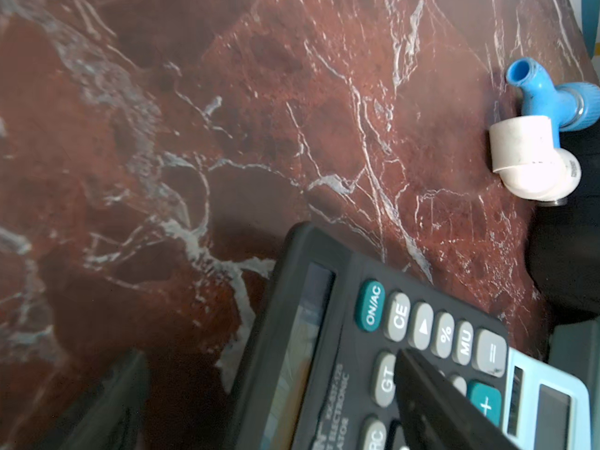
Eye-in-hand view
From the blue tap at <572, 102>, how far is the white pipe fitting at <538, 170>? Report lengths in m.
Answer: 0.092 meters.
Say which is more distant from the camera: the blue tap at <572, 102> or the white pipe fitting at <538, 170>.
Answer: The blue tap.
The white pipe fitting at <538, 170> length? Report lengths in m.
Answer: 0.067 meters.
